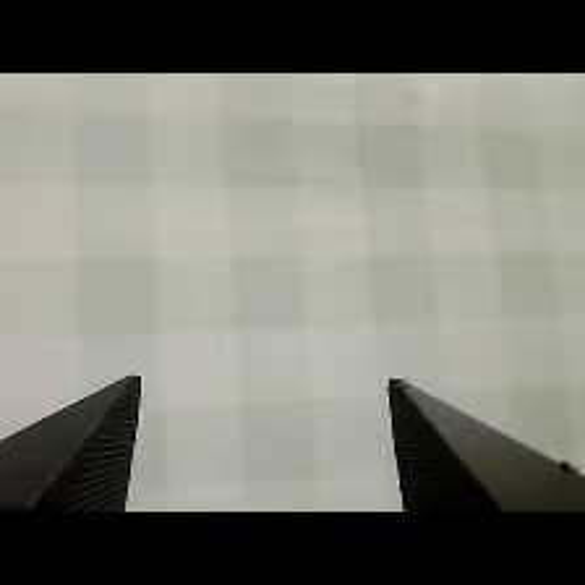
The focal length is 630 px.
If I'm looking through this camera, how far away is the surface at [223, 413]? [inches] Roughly 12.6 in from the viewpoint.
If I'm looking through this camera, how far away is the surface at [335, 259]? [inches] Roughly 13.7 in from the viewpoint.
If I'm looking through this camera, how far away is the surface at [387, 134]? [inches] Roughly 14.4 in from the viewpoint.
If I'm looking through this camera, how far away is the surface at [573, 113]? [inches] Roughly 15.8 in from the viewpoint.
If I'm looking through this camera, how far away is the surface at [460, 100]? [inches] Roughly 15.0 in from the viewpoint.
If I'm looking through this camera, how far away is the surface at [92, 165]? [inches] Roughly 12.8 in from the viewpoint.
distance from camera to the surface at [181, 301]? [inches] Around 12.8 in.
